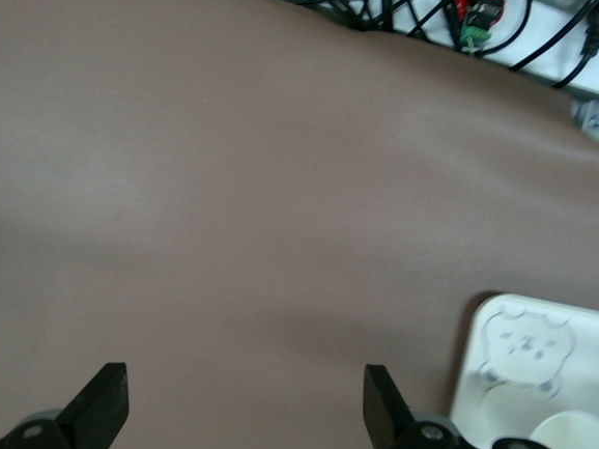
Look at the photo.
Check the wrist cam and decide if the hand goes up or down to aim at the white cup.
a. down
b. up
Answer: a
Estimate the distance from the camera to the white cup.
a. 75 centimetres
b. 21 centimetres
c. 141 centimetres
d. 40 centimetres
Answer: d
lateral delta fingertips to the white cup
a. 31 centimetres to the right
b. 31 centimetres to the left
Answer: a
